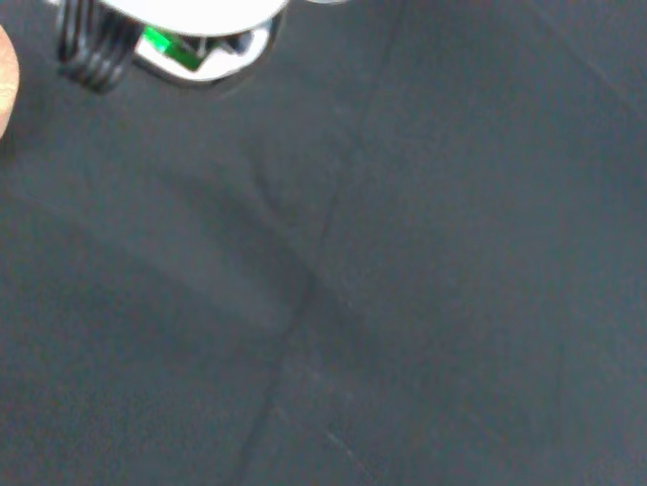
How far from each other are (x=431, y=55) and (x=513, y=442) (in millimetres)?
286

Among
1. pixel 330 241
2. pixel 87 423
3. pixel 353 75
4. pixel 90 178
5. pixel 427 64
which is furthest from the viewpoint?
pixel 427 64

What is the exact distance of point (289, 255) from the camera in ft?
1.136

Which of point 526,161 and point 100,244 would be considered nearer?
point 100,244

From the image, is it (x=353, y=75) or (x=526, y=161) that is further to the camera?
(x=526, y=161)

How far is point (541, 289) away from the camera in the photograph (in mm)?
466

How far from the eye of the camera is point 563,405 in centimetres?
44.0

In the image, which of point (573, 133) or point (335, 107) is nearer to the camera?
point (335, 107)

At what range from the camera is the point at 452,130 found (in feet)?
1.519

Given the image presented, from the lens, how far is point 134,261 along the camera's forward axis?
11.64 inches

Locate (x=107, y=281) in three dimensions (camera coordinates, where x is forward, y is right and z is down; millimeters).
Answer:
(286, -101, 18)

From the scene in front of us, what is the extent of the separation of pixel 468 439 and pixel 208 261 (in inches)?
7.68

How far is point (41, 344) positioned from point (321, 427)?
144 mm

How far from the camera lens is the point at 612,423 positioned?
466 mm

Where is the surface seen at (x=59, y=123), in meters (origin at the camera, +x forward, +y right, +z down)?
(0.296, -0.127, -0.058)

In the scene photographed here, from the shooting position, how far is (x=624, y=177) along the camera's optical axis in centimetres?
58.7

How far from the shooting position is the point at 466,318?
412 mm

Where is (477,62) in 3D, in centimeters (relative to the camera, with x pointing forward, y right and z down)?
(50.8, 12.4, -14.9)

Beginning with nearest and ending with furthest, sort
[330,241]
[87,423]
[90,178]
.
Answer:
[87,423]
[90,178]
[330,241]

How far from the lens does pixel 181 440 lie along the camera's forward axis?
283 mm

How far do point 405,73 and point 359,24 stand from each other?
0.157 ft

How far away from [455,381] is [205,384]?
16.8 centimetres

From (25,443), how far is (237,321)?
108mm
